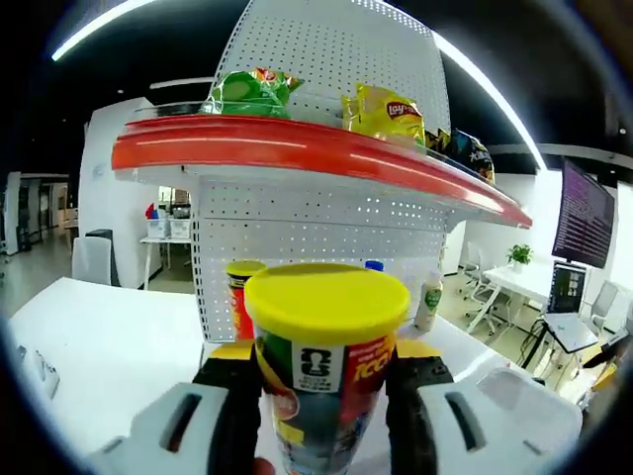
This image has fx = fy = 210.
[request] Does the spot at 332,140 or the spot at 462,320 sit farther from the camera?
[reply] The spot at 462,320
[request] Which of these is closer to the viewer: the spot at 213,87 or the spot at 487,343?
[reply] The spot at 213,87
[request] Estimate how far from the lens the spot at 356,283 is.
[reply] 3 in
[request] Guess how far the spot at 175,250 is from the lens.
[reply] 145 in
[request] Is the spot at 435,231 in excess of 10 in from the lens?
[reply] Yes
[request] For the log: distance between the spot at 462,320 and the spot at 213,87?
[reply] 119 in
